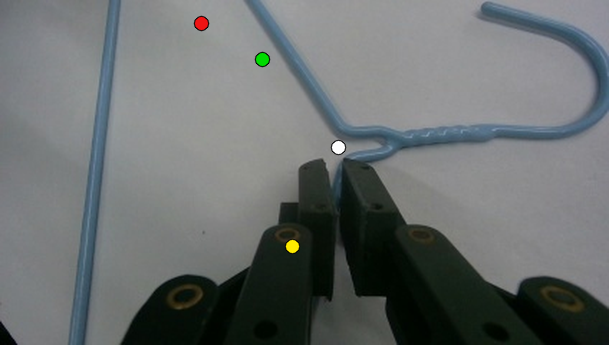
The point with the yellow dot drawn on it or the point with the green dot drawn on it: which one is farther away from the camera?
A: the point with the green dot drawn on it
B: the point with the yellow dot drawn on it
A
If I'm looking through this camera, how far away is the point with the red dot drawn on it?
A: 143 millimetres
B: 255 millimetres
A
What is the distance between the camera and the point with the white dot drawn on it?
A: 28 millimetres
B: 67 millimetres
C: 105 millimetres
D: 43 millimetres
C
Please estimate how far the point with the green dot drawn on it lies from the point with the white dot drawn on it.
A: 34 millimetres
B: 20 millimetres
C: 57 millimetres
C
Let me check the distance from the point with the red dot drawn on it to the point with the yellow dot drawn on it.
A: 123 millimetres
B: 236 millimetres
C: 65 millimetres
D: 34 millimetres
A
